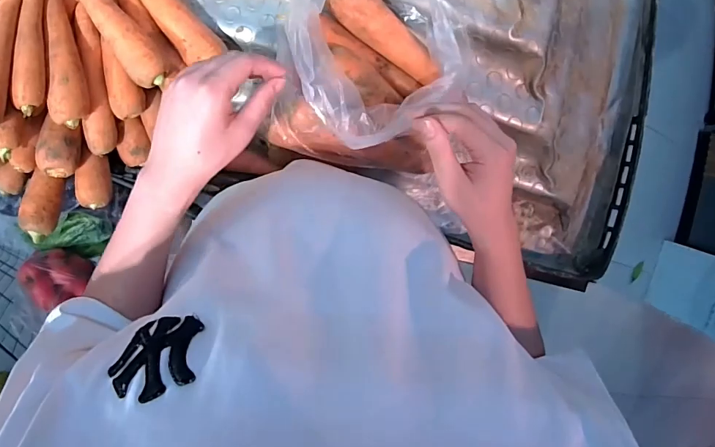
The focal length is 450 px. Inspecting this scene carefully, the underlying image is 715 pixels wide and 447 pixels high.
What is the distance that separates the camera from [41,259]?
0.891m

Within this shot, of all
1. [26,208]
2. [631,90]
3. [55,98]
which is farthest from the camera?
[631,90]

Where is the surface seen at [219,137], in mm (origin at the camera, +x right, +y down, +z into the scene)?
(-105, -66, 332)

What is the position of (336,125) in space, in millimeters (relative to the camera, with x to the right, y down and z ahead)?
(-18, -84, 381)

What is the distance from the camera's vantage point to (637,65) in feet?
2.109

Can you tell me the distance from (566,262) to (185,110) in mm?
646

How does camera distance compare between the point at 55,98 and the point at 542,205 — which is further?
the point at 542,205

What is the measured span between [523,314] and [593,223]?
365 millimetres

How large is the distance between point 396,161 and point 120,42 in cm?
35.0

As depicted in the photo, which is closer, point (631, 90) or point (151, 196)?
point (151, 196)

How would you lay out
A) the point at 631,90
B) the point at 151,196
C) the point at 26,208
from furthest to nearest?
the point at 631,90
the point at 26,208
the point at 151,196

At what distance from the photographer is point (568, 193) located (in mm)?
646

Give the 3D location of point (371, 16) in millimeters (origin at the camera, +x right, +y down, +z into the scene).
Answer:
(18, -219, 445)

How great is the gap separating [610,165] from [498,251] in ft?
1.445

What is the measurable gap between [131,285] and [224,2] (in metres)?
0.351

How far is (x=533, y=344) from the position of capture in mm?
454

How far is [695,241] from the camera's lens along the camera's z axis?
5.632ft

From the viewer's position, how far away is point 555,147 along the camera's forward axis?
598 mm

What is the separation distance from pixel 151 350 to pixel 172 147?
171mm

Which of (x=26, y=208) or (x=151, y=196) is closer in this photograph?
(x=151, y=196)

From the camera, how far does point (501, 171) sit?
357 millimetres

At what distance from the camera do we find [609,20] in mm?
627

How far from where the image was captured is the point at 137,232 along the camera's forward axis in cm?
34.3
